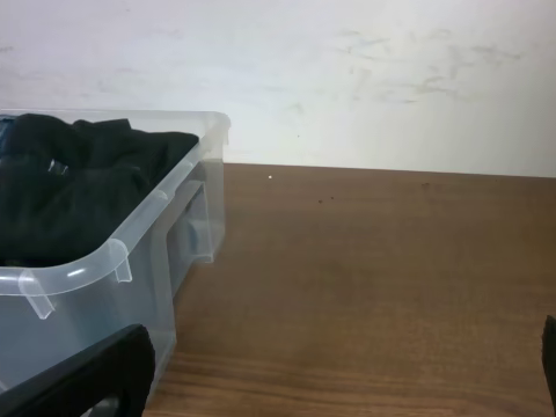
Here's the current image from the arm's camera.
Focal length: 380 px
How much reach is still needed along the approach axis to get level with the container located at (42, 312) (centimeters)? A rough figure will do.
about 7 centimeters
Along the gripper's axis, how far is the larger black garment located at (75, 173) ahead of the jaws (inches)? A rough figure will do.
about 7 inches
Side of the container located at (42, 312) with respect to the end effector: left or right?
left
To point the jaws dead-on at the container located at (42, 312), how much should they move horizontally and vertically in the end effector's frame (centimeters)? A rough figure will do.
left: 14 centimeters and down: 5 centimeters
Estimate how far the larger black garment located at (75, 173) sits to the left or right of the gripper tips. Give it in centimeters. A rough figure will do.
left: 18 centimeters
